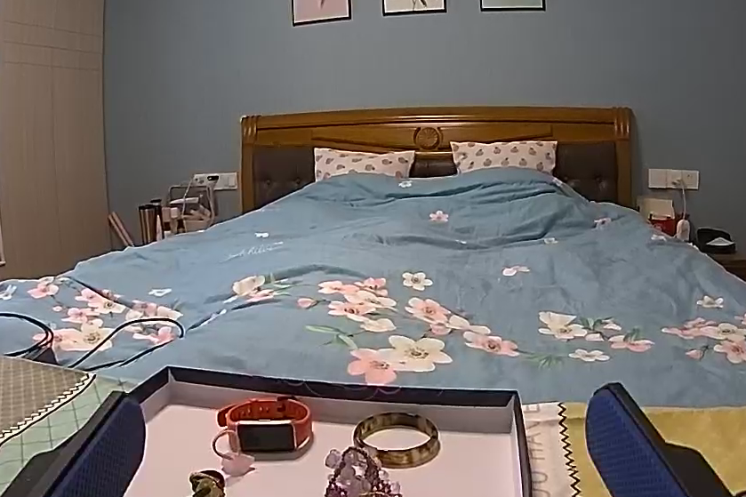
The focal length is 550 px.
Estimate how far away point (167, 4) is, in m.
2.66
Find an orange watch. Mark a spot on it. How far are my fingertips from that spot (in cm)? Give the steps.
Where the fingertips would meet: pixel (366, 394), depth ≈ 12.9 cm
Orange watch: pixel (262, 425), depth ≈ 37.0 cm
Ahead = object depth - fingertip depth = 37.0 - 12.9 = 24.1 cm
Right of the fingertips ≈ -7.2 cm
Down from the fingertips ≈ 9.2 cm
Total distance = √(ahead² + right² + down²) = √(24.1² + (-7.2)² + 9.2²) = 26.8 cm
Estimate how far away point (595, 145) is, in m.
2.16
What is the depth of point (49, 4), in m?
2.34
